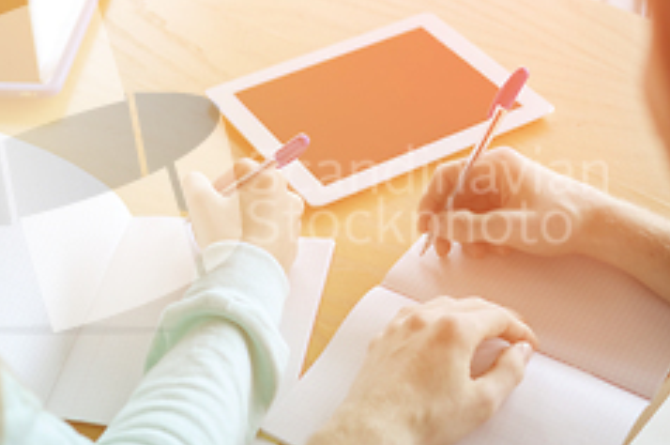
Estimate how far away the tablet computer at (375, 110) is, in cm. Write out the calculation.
Endpoints: (257, 151), (499, 64)
Physical size ≈ 26.9 cm
Apparent size = √((499 − 257)² + (151 − 64)²) = 257 px
Focal length ≈ 1020 px
Distance = focal length × physical size / apparent size = 1020 × 26.9 / 257 = 106.8 cm
